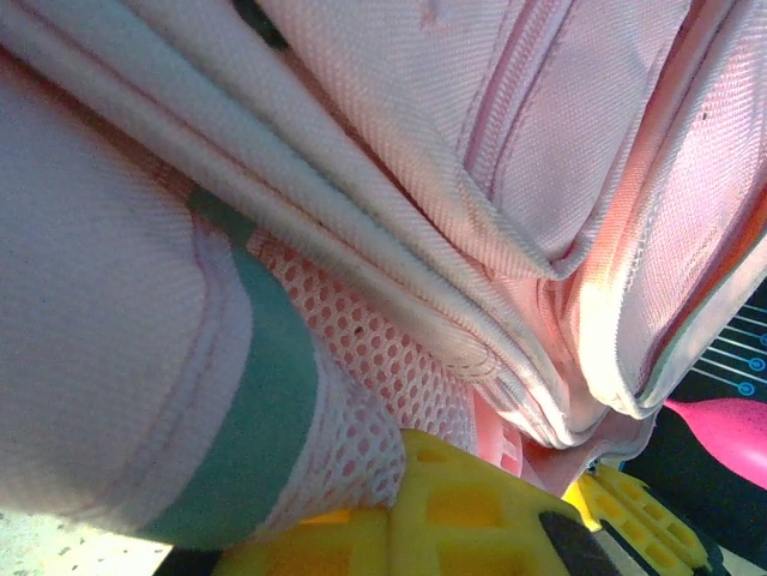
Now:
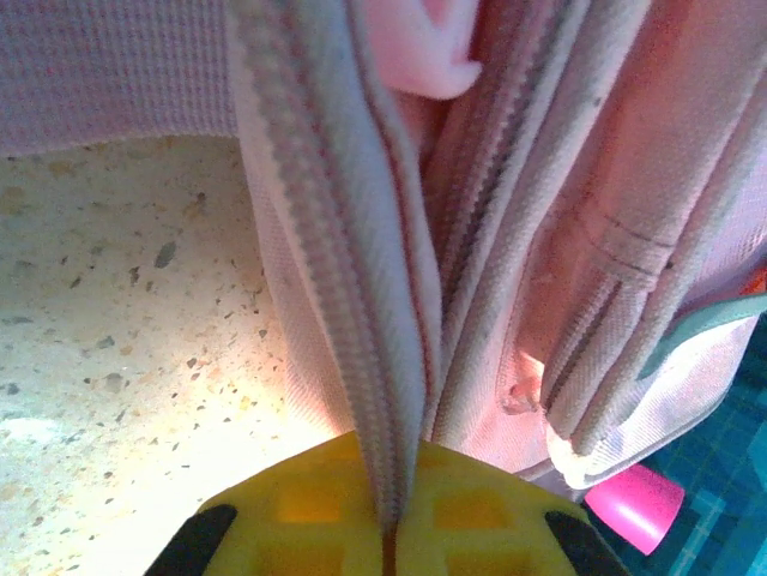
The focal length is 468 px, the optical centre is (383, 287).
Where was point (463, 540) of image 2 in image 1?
on the gripper
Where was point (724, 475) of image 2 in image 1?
out of view
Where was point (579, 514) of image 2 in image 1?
on the gripper
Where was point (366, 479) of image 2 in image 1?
on the gripper
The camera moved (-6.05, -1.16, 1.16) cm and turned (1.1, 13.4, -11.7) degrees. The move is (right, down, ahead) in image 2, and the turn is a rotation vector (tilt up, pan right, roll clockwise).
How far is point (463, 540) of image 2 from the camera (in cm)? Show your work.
In image 1: it moves with the camera, so can't triangulate
Depth ≈ 5.7 cm
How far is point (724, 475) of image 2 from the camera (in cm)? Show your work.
In image 1: out of view, so can't triangulate
Depth ≈ 65.9 cm
